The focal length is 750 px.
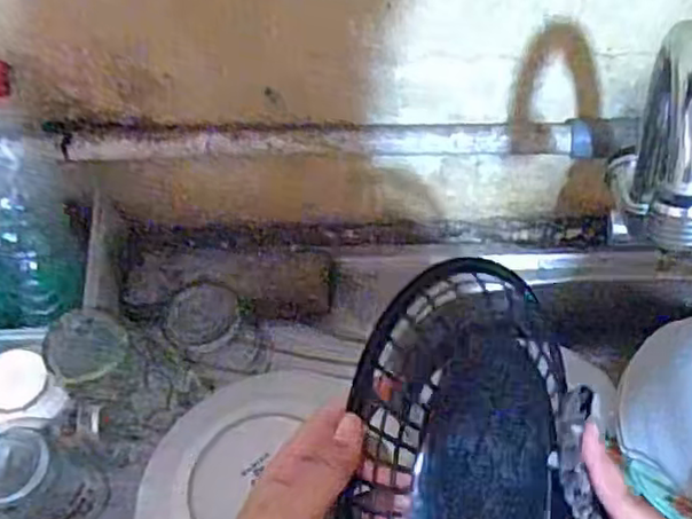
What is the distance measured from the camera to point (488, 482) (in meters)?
0.334

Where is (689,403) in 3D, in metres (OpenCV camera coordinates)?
(0.326, 0.136, 0.660)

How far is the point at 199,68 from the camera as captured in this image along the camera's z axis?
22.73 inches

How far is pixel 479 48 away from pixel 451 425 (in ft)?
1.029

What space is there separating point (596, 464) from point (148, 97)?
423mm

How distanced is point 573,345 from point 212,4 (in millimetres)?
405

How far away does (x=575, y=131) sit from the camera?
0.569 metres

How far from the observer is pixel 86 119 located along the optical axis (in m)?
0.617

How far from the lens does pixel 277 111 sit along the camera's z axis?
59.2 centimetres

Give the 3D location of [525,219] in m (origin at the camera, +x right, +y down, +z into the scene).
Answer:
(0.168, -0.035, 0.690)

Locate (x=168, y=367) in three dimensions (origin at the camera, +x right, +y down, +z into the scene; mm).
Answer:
(-134, 88, 617)

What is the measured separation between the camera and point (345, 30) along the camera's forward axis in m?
0.539

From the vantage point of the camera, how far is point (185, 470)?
1.836 ft

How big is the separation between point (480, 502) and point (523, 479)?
2.3 centimetres

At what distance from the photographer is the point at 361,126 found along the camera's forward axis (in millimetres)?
600

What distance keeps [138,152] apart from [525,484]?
16.68 inches

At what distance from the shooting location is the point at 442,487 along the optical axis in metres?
0.330

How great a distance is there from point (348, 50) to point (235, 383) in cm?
27.8
